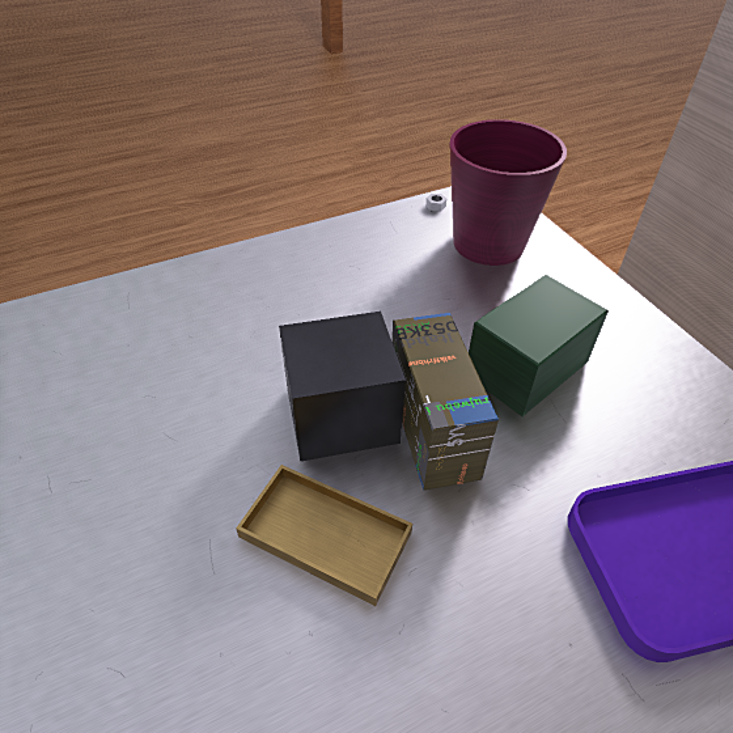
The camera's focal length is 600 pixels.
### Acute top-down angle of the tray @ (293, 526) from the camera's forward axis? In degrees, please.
64

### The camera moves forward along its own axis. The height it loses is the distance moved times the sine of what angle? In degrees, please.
47

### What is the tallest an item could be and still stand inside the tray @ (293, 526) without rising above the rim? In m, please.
0.008

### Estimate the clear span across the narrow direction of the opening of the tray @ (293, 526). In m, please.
0.041

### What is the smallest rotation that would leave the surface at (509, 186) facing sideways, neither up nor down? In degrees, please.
8

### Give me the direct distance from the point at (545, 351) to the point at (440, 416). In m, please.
0.088

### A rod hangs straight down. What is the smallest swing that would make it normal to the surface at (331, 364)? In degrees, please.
0

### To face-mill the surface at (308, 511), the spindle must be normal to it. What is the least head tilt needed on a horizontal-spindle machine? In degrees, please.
90

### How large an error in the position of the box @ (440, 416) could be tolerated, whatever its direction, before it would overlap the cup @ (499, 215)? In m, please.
0.121

